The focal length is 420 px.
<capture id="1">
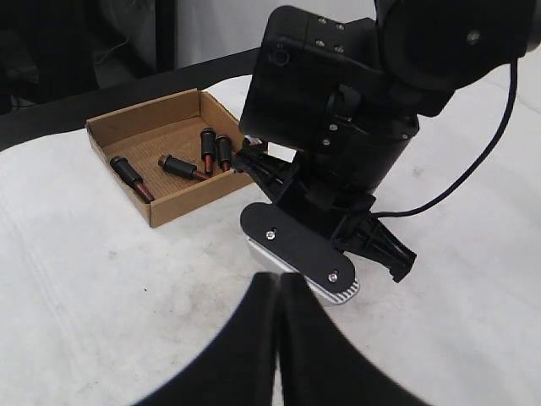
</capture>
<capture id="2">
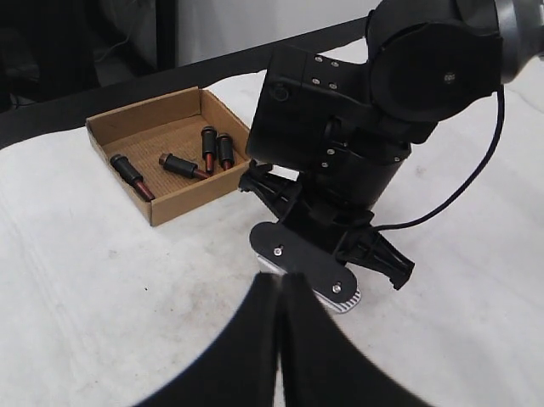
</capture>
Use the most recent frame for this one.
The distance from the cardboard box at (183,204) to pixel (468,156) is 0.419 metres.
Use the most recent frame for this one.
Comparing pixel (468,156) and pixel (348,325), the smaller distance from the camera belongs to pixel (348,325).
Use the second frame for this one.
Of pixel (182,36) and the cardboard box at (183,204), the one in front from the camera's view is the cardboard box at (183,204).
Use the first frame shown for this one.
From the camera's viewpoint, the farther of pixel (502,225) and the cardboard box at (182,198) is pixel (502,225).
